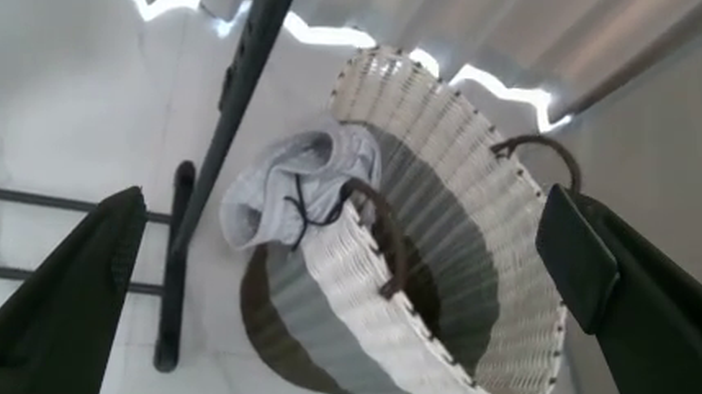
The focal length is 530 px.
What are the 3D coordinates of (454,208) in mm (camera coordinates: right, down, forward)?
(168, 19, 909)

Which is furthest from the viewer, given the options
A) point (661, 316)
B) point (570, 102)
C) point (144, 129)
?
point (570, 102)

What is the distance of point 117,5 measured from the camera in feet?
3.92

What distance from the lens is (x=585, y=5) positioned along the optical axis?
4.352 ft

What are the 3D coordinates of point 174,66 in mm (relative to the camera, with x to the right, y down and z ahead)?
(-397, -293, 1172)

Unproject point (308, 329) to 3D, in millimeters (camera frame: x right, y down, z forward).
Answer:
(-64, 192, 767)

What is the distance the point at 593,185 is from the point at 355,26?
68.5 centimetres

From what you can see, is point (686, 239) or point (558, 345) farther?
point (686, 239)

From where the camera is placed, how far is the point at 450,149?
86.5 cm

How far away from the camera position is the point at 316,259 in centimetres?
68.2

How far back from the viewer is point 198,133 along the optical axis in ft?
3.64

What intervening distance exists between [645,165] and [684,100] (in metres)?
0.15

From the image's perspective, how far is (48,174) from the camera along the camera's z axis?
93.7cm

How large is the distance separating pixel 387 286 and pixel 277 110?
740 mm

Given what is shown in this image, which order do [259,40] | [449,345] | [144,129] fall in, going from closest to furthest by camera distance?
[259,40]
[449,345]
[144,129]

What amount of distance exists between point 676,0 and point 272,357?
122.2 cm

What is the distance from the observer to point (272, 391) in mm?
925

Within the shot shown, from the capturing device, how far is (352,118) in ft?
2.92

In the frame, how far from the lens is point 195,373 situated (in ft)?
2.90

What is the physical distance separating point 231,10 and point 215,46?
0.09 meters

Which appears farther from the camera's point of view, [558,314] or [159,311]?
[159,311]

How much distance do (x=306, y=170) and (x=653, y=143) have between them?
3.033ft
